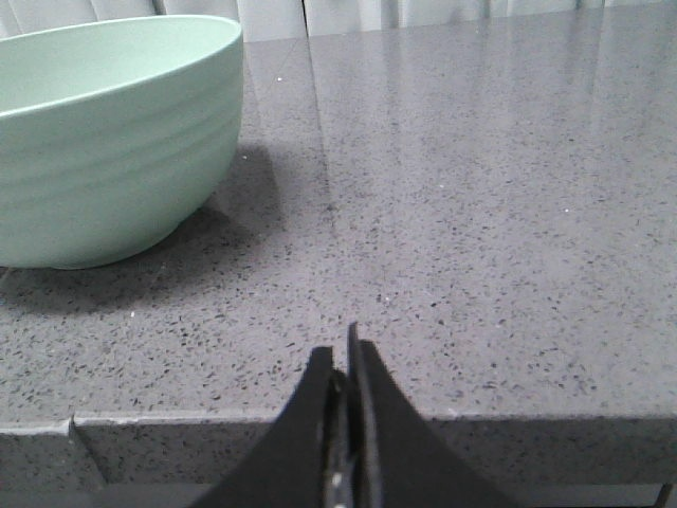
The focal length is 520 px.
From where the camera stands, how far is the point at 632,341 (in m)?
0.195

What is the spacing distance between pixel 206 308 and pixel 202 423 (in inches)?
2.46

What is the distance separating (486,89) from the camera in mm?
456

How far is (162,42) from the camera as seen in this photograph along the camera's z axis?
1.105 feet

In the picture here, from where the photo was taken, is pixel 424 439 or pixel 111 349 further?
pixel 111 349

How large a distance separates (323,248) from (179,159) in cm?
8.4

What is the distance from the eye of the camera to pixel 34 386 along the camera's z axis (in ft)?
0.680

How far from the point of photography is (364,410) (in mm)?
86

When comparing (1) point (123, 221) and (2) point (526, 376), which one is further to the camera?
(1) point (123, 221)

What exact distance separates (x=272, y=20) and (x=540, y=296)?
24.64 inches

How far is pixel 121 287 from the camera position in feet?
0.847

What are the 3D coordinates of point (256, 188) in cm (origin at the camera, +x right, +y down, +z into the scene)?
(-5.1, -3.4, 33.7)

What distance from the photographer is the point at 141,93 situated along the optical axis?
199 millimetres

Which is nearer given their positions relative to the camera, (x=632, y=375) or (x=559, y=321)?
(x=632, y=375)

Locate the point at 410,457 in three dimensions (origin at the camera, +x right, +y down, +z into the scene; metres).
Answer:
(0.010, 0.029, 0.072)

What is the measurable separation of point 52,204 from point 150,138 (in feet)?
0.148

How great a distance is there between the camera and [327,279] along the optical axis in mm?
246

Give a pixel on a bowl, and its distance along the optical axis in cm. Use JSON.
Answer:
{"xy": [116, 153], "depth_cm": 20.4}
